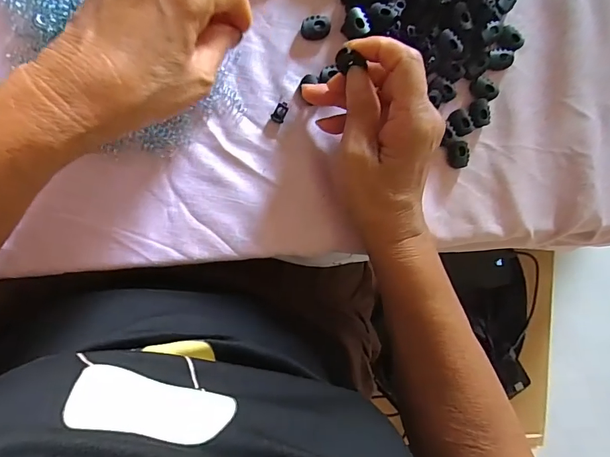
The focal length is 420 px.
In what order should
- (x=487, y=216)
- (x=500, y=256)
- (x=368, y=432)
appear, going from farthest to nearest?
(x=500, y=256)
(x=487, y=216)
(x=368, y=432)

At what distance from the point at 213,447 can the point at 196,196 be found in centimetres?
17.7

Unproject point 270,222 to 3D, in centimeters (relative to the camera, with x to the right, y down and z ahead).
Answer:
(-2.7, -0.5, 32.7)

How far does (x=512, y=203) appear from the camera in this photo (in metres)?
0.355

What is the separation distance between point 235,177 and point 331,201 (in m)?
0.075

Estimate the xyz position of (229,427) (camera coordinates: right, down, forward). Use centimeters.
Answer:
(-3.7, 9.8, 20.9)

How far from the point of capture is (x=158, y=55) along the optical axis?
0.213 metres

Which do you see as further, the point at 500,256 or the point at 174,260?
the point at 500,256

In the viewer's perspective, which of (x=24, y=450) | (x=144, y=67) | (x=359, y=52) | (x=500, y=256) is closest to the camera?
(x=24, y=450)

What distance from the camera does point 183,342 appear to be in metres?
0.265

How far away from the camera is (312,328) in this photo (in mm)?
421

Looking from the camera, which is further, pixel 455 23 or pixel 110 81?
pixel 455 23

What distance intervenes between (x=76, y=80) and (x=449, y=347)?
27.7 centimetres

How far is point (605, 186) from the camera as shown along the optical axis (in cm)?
37.2

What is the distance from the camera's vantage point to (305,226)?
333mm

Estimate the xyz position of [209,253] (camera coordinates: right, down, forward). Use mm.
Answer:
(-72, 19, 318)

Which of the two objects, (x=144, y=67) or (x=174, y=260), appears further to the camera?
(x=174, y=260)

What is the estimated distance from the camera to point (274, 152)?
0.324 m

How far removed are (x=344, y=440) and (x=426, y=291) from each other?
0.112 metres

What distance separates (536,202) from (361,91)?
190 millimetres

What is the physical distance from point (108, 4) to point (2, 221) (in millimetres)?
127

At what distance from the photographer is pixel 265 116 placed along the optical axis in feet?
1.056

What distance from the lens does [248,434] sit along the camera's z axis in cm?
20.7
